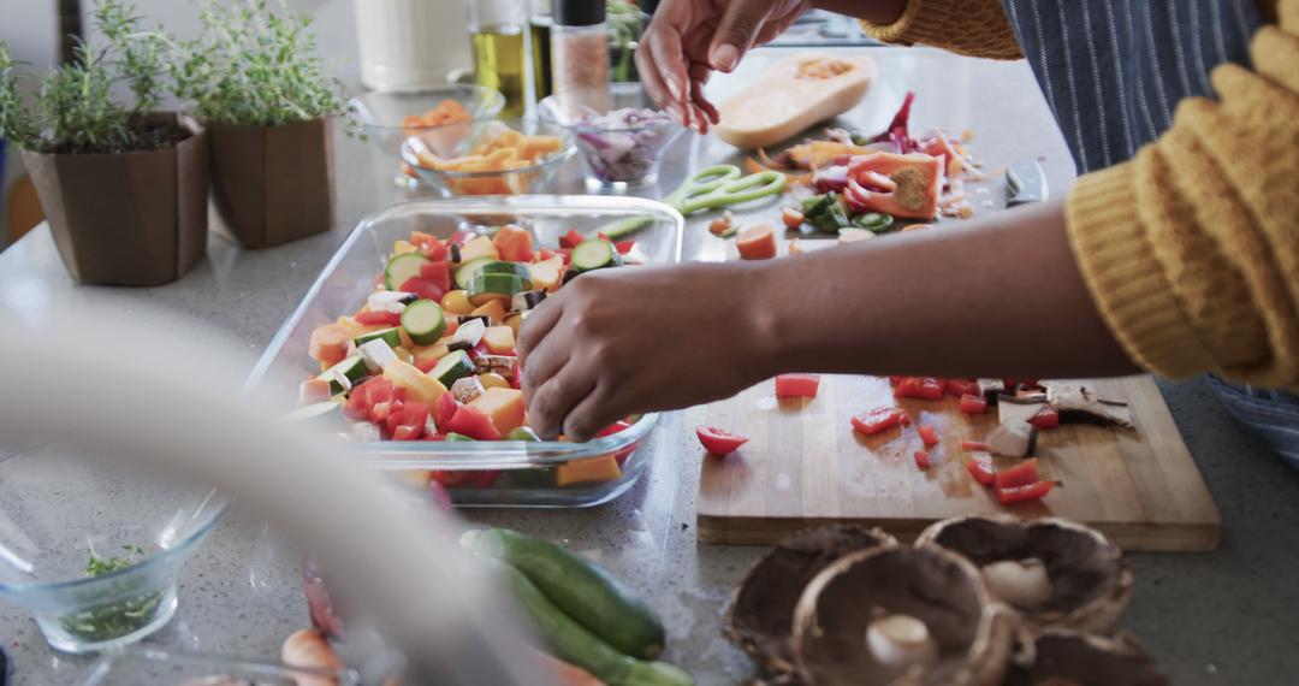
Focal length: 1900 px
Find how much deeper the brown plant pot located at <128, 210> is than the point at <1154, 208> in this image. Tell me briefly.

0.406 meters behind.

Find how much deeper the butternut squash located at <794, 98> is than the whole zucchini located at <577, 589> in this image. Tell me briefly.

0.608 meters behind.

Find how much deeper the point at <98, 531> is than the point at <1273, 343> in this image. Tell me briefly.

0.192 meters behind.

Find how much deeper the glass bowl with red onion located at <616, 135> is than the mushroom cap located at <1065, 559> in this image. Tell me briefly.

0.484 meters behind.

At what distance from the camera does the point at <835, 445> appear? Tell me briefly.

1.076 meters, roughly.

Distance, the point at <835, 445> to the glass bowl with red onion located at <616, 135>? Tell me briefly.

Approximately 0.414 meters.

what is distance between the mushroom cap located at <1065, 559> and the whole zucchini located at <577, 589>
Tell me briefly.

Somewhere around 0.238 meters.

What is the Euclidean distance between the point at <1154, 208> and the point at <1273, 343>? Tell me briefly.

About 0.080 meters.

